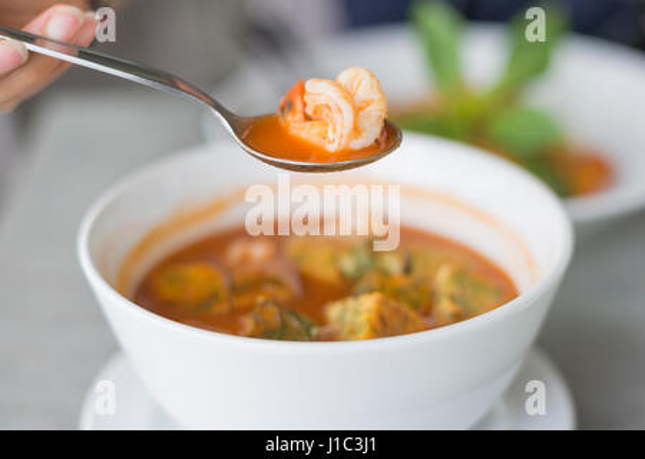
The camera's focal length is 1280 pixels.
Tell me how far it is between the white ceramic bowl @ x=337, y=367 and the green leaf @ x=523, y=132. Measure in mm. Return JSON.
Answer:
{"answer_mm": 264}
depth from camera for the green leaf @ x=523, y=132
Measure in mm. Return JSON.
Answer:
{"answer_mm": 578}
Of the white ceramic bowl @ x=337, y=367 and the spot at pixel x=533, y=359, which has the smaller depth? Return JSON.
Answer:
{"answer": "white ceramic bowl @ x=337, y=367"}
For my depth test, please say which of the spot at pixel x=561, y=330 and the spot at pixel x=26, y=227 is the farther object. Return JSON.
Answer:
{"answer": "spot at pixel x=26, y=227"}
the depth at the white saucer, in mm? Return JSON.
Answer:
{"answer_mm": 403}
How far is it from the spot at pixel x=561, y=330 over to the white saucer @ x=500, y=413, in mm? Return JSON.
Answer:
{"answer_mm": 83}
